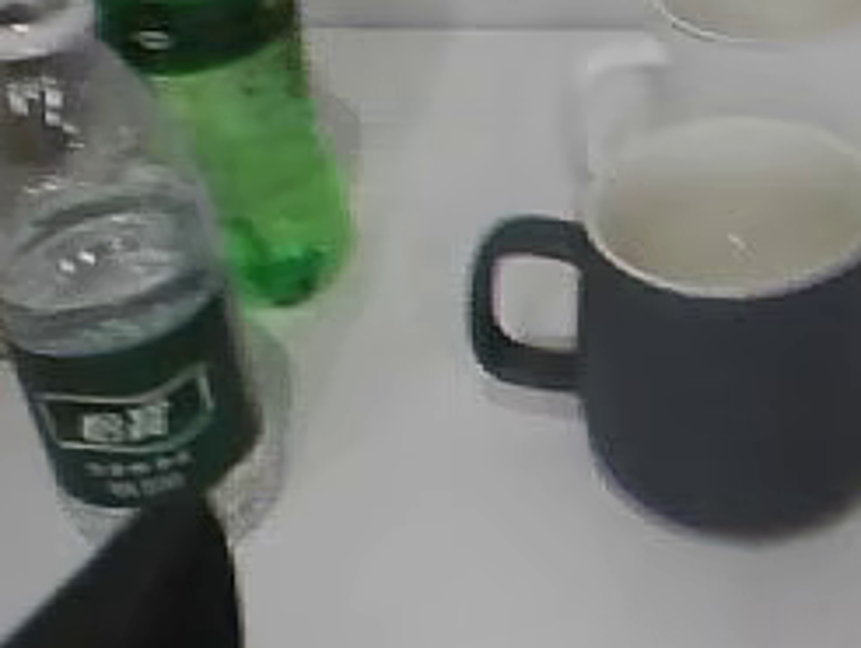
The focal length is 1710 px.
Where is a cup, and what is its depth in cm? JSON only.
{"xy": [740, 359], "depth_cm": 39.5}
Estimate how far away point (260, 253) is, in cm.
52.5
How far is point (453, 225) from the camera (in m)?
0.568
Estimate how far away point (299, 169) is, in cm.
52.9
